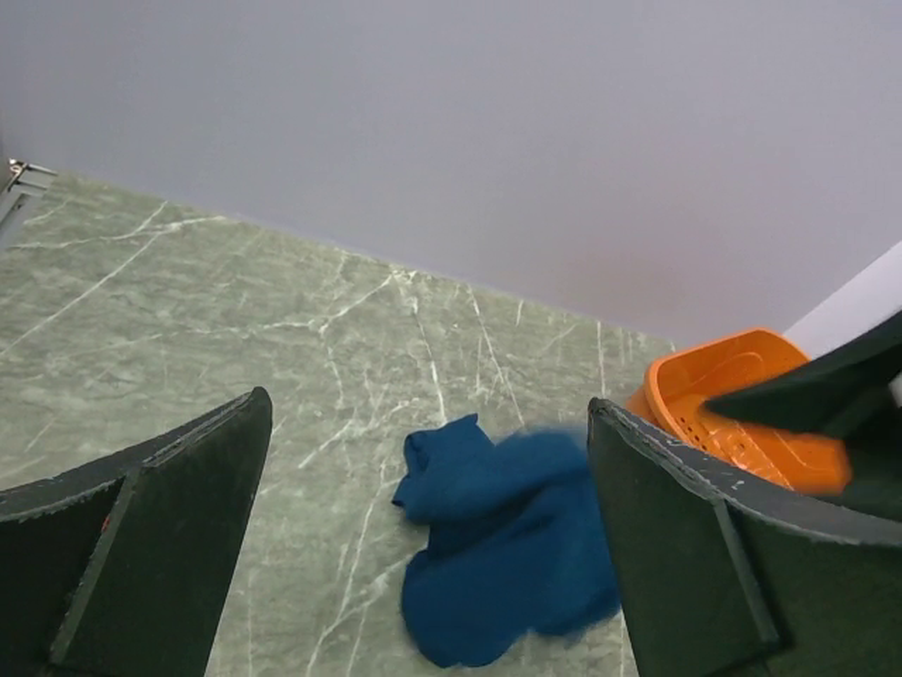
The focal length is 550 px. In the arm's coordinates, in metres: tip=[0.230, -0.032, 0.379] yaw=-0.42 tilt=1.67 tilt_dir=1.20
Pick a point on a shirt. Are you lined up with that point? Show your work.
Shirt: pixel (493, 552)
Going straight down, the gripper lands: below the image
Offset right in the image: about 0.184 m
Offset up in the image: about 0.120 m
Image right, in the arm's axes = (cos(yaw), sin(yaw)) = (cos(-0.42), sin(-0.42)) = (0.913, -0.408)
Image up, in the arm's axes = (-sin(yaw), cos(yaw)) = (0.408, 0.913)
Move = offset right * image right + offset up * image up = 0.184 * (0.913, -0.408) + 0.120 * (0.408, 0.913) = (0.217, 0.034) m
New position = tip + move = (0.230, -0.032) + (0.217, 0.034) = (0.447, 0.002) m
Distance to move = sqrt(0.217^2 + 0.034^2) = 0.220 m
Lined up (within 0.02 m)? 0.220 >= 0.02, so no
